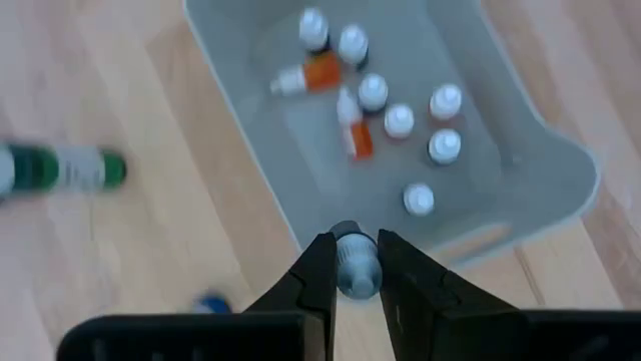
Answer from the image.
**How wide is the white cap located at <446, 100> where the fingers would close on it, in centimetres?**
roughly 1.9 cm

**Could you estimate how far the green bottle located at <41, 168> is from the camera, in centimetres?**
Maybe 19.6 cm.

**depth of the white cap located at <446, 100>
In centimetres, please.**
Maybe 20.6 cm.

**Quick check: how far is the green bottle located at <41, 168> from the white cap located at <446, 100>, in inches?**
Straight line: 10.0 in.

